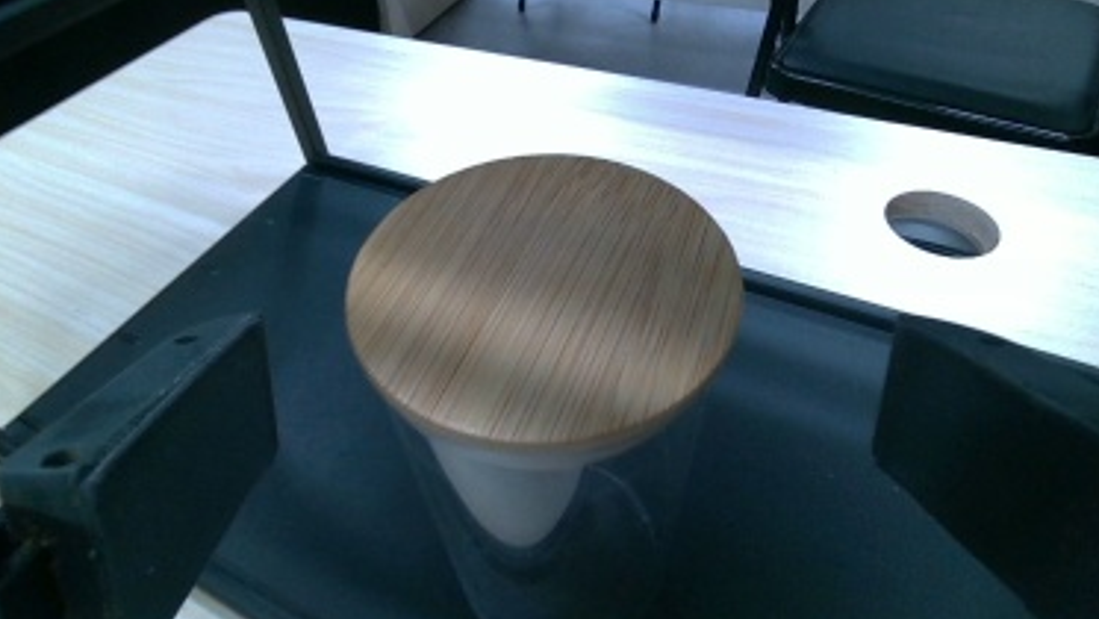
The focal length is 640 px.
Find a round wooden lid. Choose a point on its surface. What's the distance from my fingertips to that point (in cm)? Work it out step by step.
Where the fingertips would meet: at (565, 331), depth ~ 11.2 cm
Round wooden lid: at (543, 287), depth ~ 10.7 cm
Ahead = object depth - fingertip depth = 10.7 - 11.2 = -0.5 cm
Right of the fingertips ~ -0.4 cm
Down from the fingertips ~ -0.8 cm
Straight-line distance = sqrt(ahead**2 + right**2 + down**2) = sqrt((-0.5)**2 + (-0.4)**2 + (-0.8)**2) = 1.0 cm
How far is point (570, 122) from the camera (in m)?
0.39
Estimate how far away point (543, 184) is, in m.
0.12
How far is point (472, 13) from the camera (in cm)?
194.8
